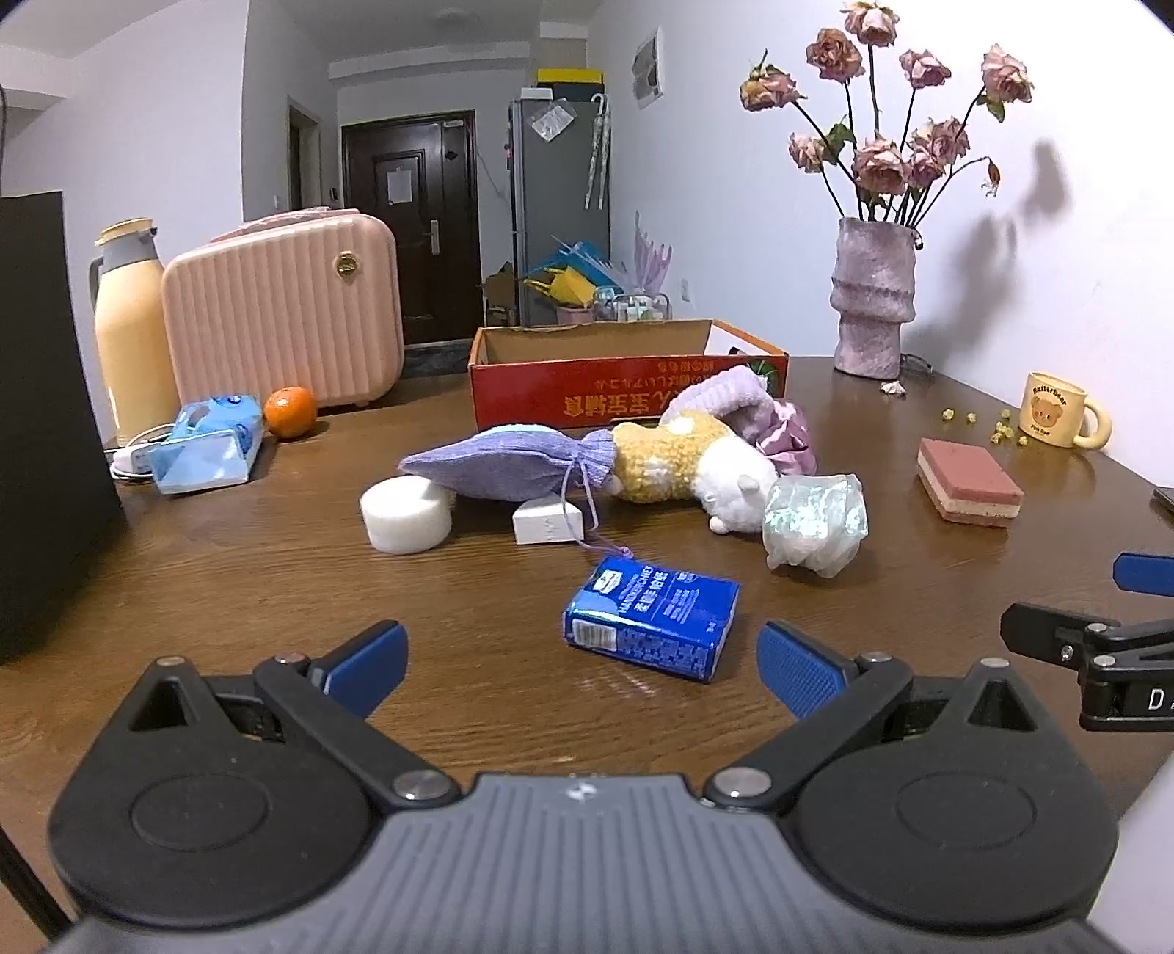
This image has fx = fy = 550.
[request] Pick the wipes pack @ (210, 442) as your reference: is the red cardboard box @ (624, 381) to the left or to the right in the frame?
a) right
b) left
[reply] a
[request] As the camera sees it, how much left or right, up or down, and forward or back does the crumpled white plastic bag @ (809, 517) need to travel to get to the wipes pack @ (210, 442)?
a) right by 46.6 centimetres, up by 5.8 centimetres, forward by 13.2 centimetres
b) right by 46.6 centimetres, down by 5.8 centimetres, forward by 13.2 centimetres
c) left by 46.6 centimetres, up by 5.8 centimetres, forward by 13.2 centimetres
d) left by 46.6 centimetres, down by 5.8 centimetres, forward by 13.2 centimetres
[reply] c
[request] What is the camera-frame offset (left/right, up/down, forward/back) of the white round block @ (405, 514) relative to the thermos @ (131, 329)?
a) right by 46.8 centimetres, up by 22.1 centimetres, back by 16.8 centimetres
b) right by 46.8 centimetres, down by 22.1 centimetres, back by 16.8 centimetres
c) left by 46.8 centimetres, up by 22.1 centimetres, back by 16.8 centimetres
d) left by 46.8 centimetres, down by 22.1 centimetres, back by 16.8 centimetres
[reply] b
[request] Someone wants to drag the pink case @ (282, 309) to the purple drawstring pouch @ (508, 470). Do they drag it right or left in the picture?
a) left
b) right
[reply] b
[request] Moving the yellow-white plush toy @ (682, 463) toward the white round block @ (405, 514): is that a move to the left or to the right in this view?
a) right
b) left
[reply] b
